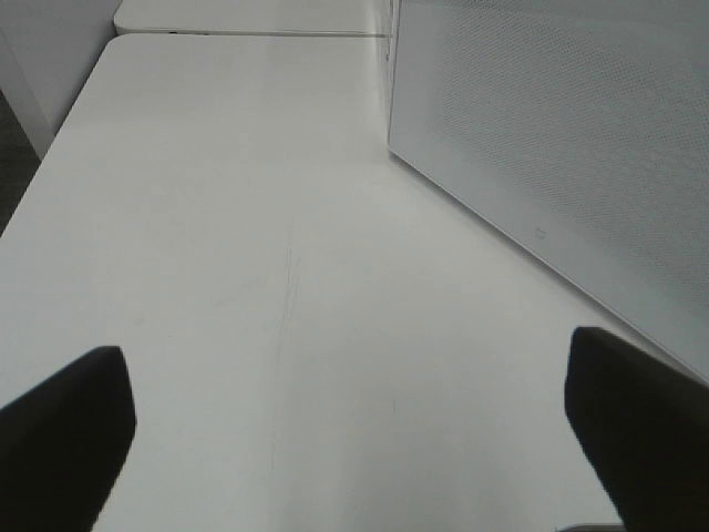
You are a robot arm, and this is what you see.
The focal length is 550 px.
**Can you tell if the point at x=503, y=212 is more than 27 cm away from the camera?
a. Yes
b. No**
a

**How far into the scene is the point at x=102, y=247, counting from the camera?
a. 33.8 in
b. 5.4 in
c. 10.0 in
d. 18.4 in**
d

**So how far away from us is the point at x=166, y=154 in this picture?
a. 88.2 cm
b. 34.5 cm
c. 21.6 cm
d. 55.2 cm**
d

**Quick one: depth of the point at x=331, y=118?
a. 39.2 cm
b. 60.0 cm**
b

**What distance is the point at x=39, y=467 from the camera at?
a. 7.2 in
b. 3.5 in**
b

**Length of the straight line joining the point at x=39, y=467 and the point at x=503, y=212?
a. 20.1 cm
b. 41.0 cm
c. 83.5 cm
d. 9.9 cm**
b

